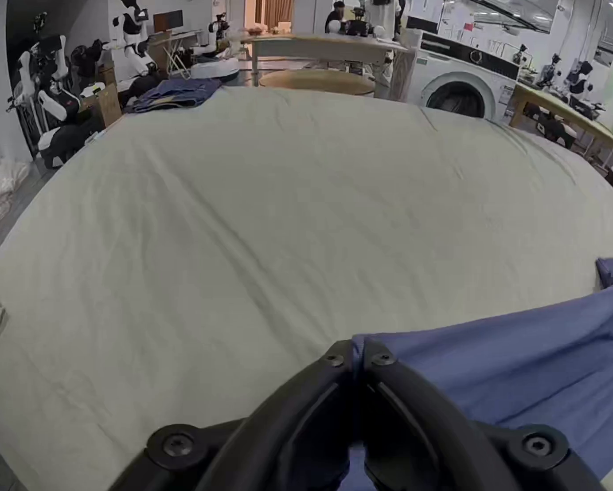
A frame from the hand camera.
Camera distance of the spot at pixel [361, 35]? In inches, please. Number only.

70.4

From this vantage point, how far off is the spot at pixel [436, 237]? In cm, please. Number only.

30.9

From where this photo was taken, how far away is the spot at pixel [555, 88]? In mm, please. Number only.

2406

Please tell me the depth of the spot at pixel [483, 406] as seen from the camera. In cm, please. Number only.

12.9

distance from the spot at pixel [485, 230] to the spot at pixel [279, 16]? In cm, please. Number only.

676.9

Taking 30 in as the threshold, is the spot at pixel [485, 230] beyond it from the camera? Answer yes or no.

No.

